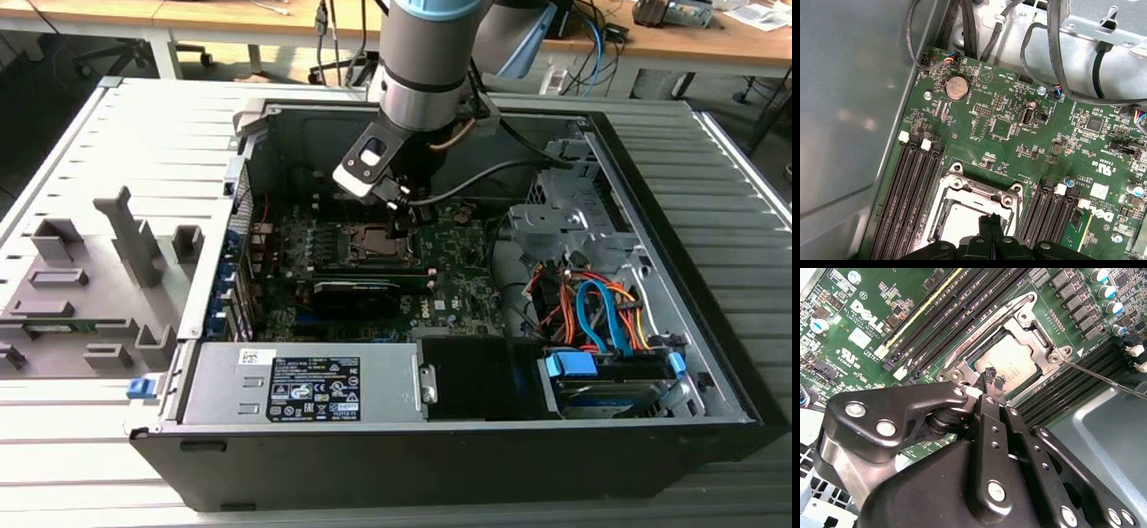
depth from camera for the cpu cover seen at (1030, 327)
About 168 millimeters.
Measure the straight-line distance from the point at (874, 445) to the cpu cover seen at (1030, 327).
About 144 millimeters.
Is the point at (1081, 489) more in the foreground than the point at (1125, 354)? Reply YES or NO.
YES.
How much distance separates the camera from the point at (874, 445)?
About 67 millimeters.
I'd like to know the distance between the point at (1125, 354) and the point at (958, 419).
About 150 millimeters.
